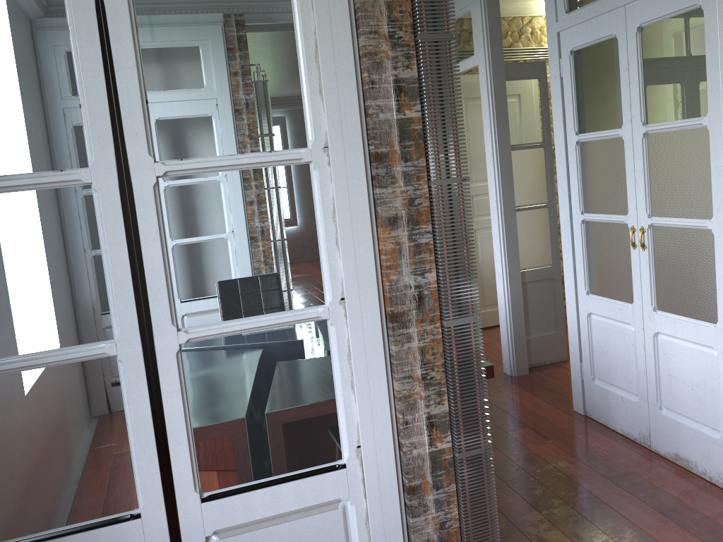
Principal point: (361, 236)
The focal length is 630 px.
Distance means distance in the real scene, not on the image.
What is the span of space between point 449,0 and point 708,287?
5.94 feet

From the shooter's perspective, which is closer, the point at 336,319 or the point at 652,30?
the point at 336,319

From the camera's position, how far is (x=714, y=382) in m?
2.71

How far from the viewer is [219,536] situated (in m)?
1.68

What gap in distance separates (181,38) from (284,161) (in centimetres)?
40

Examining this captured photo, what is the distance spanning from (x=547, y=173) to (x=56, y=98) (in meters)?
3.63

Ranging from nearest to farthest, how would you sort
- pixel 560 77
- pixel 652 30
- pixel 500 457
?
1. pixel 652 30
2. pixel 500 457
3. pixel 560 77

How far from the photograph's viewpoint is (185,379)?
5.34 feet

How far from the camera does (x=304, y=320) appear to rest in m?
1.70

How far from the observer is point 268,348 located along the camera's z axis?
1686 mm

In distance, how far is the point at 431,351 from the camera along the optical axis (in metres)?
1.79

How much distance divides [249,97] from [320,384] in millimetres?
801

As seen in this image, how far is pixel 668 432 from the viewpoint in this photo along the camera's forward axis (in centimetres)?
301

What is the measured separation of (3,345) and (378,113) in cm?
110

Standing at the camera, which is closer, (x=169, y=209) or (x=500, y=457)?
(x=169, y=209)

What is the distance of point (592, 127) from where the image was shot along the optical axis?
10.8ft

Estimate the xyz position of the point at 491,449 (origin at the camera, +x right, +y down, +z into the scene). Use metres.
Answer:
(0.38, 0.63, 1.84)

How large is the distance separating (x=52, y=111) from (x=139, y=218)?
32cm

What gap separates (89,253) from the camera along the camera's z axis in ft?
5.05

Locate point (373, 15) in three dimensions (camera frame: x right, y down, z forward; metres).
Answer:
(0.03, -0.59, 1.67)

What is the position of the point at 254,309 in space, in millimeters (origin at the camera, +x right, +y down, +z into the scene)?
(-285, 196, 1668)

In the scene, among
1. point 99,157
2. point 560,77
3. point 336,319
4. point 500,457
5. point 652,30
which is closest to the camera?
point 99,157
